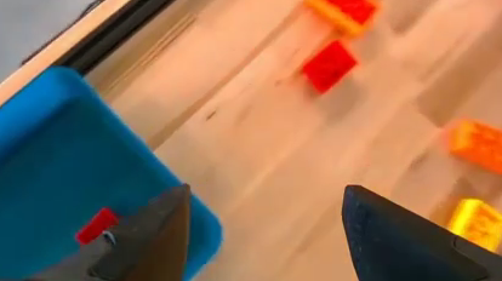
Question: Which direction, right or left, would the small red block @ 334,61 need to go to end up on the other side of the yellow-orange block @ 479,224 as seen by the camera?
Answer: right

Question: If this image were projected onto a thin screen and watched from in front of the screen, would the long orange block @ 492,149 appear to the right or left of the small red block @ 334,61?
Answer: right

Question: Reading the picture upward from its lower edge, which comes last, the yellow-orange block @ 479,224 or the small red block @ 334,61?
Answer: the small red block

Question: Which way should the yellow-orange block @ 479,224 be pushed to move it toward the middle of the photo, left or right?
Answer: left

